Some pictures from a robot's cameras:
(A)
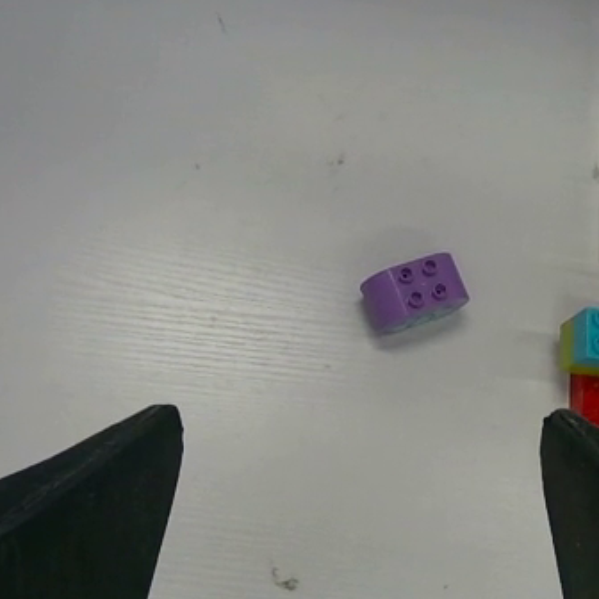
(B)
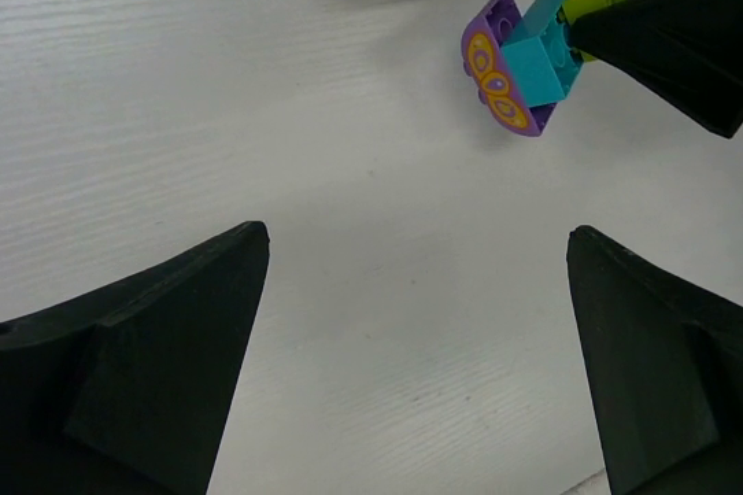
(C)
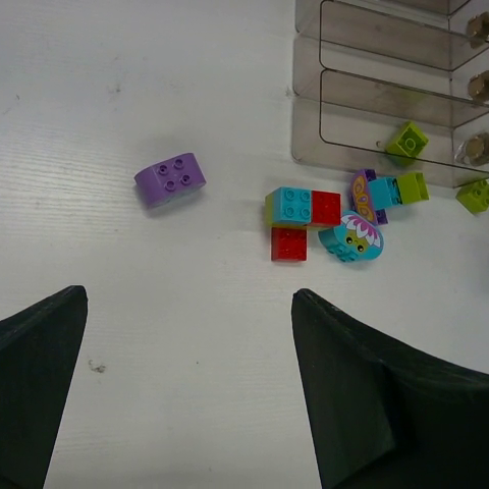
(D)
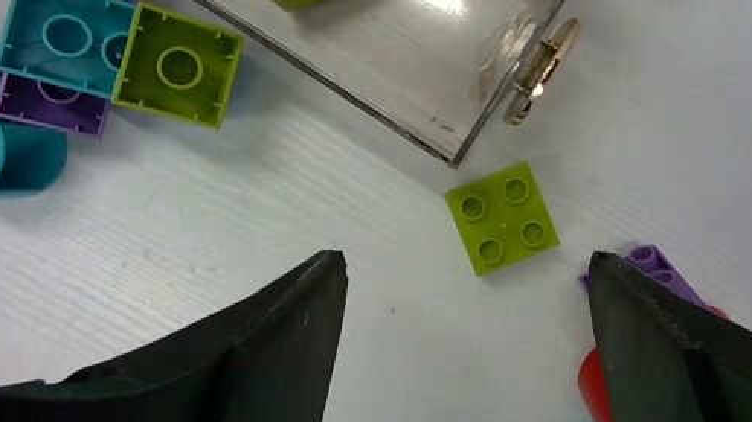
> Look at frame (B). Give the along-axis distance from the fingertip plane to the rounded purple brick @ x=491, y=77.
0.107 meters
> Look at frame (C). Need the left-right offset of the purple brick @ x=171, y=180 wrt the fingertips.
left: 0.022 meters
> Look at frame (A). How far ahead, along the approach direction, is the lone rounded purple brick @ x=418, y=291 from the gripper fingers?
0.205 meters
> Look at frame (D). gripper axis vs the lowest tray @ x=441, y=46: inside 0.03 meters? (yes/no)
yes
